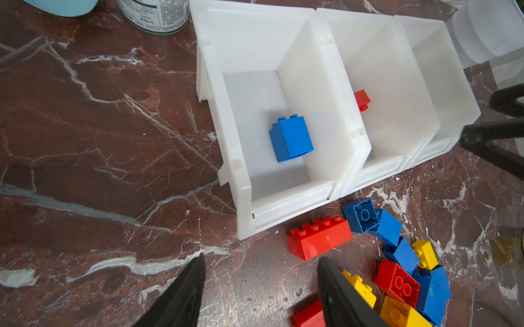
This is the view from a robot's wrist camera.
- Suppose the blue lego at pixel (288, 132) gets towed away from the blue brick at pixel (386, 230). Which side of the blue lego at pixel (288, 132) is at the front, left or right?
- Left.
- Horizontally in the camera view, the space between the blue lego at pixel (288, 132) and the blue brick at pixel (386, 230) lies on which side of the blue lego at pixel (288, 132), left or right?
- Right.
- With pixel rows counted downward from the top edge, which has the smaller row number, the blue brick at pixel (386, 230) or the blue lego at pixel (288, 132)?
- The blue lego.
